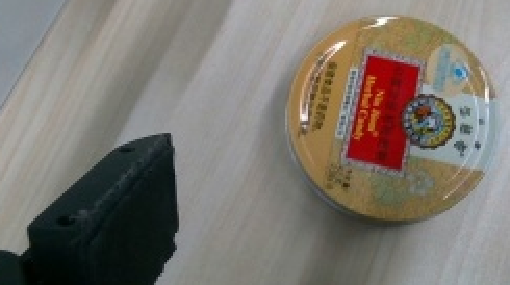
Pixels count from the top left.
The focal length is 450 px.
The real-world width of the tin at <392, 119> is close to 2.7 in.
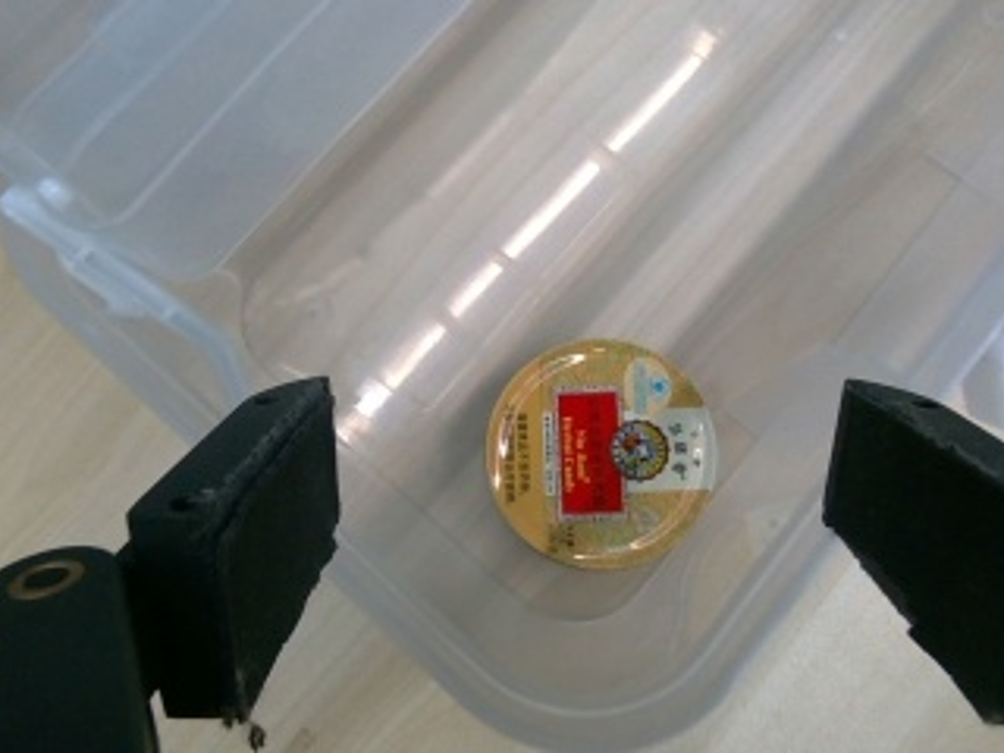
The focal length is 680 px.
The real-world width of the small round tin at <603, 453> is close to 2.7 in.
